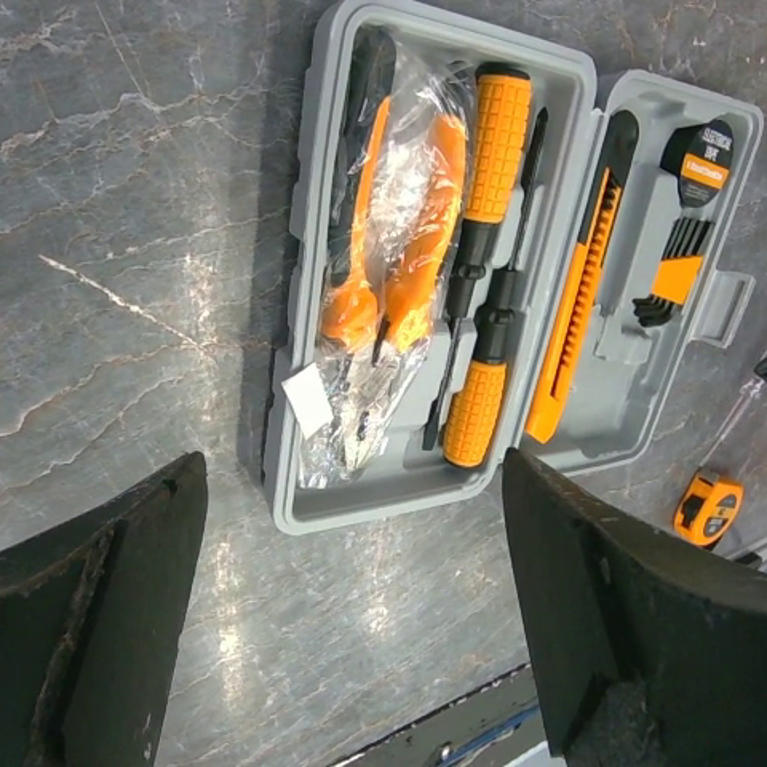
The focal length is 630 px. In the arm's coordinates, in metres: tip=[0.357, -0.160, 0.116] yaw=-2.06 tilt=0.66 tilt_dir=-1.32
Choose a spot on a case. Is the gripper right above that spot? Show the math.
Case: at (320, 465)
Where the gripper would land: (211, 334)
Offset right in the picture ≈ 0.033 m
Offset up in the picture ≈ -0.056 m
Picture right, in the arm's axes = (cos(yaw), sin(yaw)) = (cos(-2.06), sin(-2.06)) = (-0.470, -0.883)
Picture up, in the arm's axes = (-sin(yaw), cos(yaw)) = (0.883, -0.470)
Move = offset right × picture right + offset up × picture up = 0.033 × (-0.470, -0.883) + (-0.056) × (0.883, -0.470) = (-0.065, -0.003) m
Goal = tip + move = (0.357, -0.160) + (-0.065, -0.003) = (0.292, -0.163) m
Length of the move = √((-0.065)² + (-0.003)²) = 0.065 m
Lined up (within 0.02 m)? 0.065 ≥ 0.02, so no
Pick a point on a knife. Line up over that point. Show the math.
Knife: at (577, 304)
Where the gripper would land: (211, 334)
Offset right in the picture ≈ 0.175 m
Offset up in the picture ≈ -0.011 m, ignoring height (the point only appears above the landing spot because of the viewpoint)
Picture right, in the arm's axes = (cos(yaw), sin(yaw)) = (cos(-2.06), sin(-2.06)) = (-0.470, -0.883)
Picture up, in the arm's axes = (-sin(yaw), cos(yaw)) = (0.883, -0.470)
Move = offset right × picture right + offset up × picture up = 0.175 × (-0.470, -0.883) + (-0.011) × (0.883, -0.470) = (-0.092, -0.149) m
Goal = tip + move = (0.357, -0.160) + (-0.092, -0.149) = (0.265, -0.309) m
Length of the move = √((-0.092)² + (-0.149)²) = 0.175 m
Lined up already (within 0.02 m)? 0.175 ≥ 0.02, so no
